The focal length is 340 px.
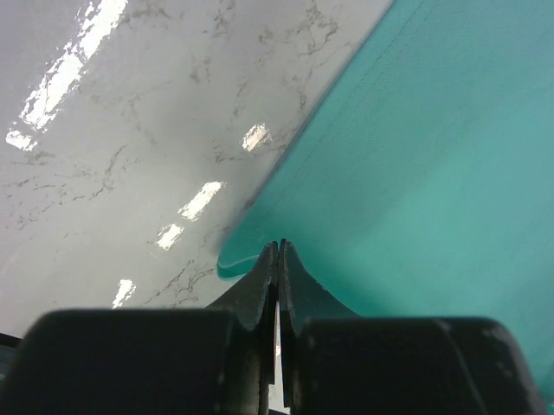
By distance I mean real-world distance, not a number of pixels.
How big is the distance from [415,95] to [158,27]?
13.0 centimetres

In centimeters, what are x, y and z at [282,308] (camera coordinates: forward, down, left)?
(8.2, 2.4, 0.0)

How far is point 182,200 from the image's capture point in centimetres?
17.2

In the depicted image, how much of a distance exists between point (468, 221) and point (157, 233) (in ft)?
0.699

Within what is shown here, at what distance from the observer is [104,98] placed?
140 mm

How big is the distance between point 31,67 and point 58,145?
0.103 ft

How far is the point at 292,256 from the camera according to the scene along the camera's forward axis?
12.6cm

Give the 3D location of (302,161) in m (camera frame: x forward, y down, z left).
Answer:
(0.180, -0.025, -0.011)

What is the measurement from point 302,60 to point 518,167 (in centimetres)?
17.3

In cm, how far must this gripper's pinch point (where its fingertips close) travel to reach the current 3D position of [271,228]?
4.7

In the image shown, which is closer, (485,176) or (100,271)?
(100,271)

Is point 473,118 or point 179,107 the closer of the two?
point 179,107

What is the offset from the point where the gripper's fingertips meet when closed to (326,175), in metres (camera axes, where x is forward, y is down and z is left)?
(0.040, -0.037, -0.027)

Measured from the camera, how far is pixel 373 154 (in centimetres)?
19.1

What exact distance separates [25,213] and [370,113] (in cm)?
17.3

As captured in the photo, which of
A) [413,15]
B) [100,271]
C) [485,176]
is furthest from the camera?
[485,176]

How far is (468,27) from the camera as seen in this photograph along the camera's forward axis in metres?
0.169

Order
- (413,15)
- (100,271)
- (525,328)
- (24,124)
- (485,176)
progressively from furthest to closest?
(525,328) → (485,176) → (100,271) → (413,15) → (24,124)

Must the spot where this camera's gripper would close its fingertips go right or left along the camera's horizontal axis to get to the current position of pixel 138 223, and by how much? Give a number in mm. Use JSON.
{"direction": "left", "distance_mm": 71}

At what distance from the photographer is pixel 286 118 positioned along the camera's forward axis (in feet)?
0.544

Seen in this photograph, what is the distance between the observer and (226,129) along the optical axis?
0.527ft

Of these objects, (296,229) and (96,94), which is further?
(296,229)

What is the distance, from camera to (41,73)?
0.130 m

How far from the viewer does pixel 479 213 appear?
9.62 inches

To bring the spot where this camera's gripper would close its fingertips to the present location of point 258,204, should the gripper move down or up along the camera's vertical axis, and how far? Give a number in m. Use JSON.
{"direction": "up", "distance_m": 0.021}

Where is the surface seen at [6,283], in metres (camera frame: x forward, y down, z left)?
(0.167, 0.037, 0.137)

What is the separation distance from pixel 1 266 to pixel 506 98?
0.286m
